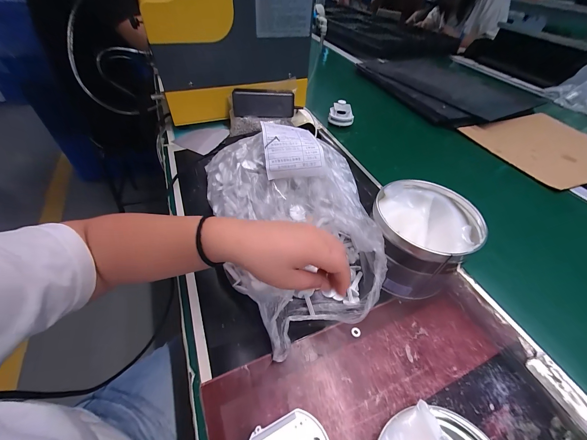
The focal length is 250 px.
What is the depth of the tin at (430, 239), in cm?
34.0
